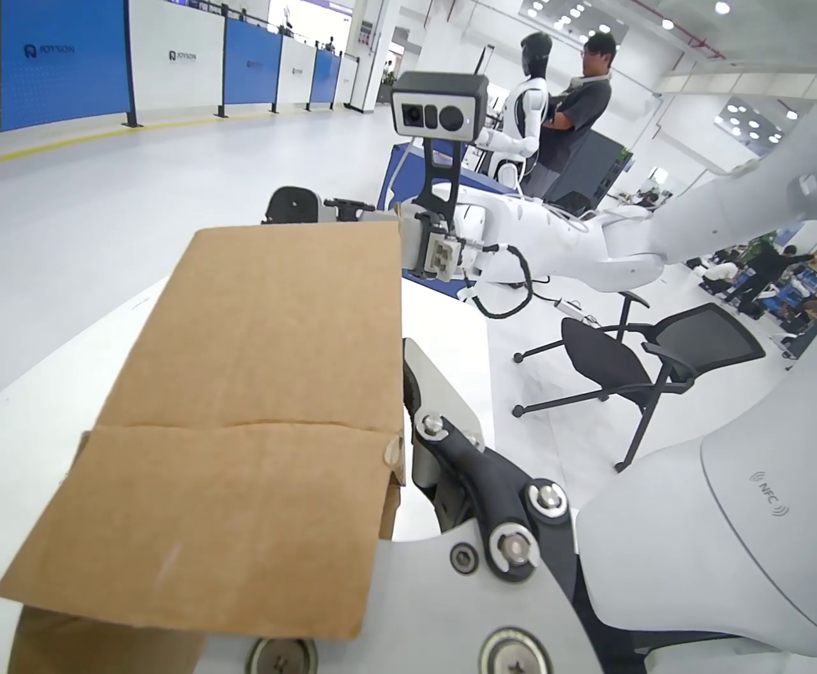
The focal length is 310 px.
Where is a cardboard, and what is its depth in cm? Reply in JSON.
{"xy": [225, 492], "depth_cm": 5.8}
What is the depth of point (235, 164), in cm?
272.9
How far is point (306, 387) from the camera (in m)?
0.073
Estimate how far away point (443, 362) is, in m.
0.570
